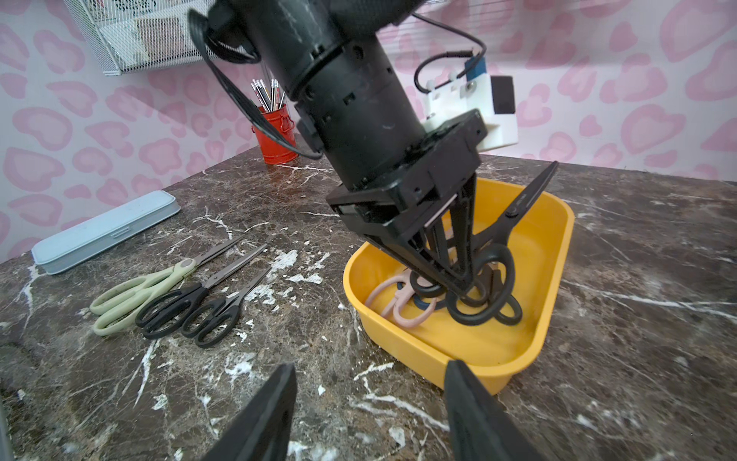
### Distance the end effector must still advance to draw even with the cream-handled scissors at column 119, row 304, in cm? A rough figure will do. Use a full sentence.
The forward distance from the fingertips along the approach axis to the cream-handled scissors at column 119, row 304 is 19 centimetres.

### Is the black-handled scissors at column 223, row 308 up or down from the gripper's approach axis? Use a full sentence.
To aim directly at the black-handled scissors at column 223, row 308, the end effector must shift, in its own frame, down.

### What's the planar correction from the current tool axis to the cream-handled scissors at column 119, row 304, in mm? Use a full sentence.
The alignment correction needed for the cream-handled scissors at column 119, row 304 in the gripper frame is 318 millimetres to the left and 138 millimetres down.

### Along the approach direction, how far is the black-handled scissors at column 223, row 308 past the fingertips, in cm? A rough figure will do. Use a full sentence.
The black-handled scissors at column 223, row 308 lies ahead of the gripper tips, along the gripper axis, by 17 centimetres.

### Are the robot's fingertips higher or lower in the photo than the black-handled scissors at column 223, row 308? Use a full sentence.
The robot's fingertips are lower in the photo.

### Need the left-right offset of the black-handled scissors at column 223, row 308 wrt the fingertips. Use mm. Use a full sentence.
Relative to the jaws, the side-to-side position of the black-handled scissors at column 223, row 308 is 172 millimetres to the left.

